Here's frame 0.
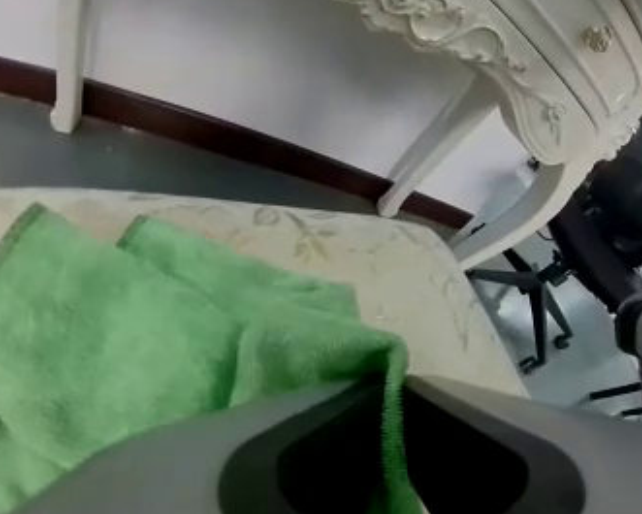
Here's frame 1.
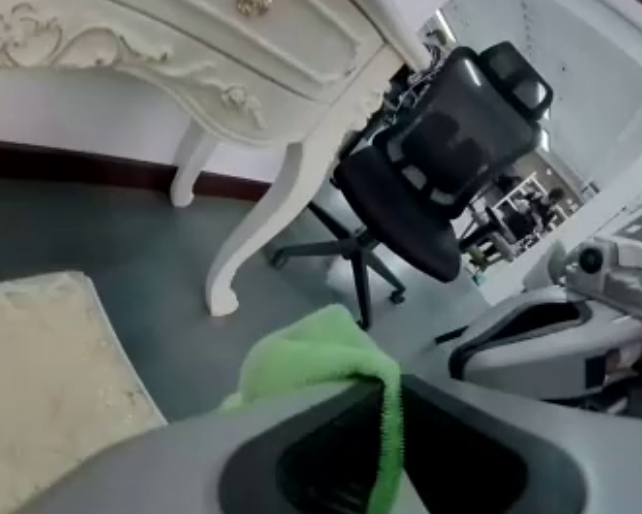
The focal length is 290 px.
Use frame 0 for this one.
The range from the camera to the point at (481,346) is 177 millimeters.
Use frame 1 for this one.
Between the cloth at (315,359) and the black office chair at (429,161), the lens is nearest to the cloth.
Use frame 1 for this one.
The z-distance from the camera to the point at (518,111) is 943 millimeters.
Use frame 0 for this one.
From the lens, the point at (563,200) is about 425 millimeters away.
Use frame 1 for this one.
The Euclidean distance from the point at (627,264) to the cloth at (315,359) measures 199 millimeters.
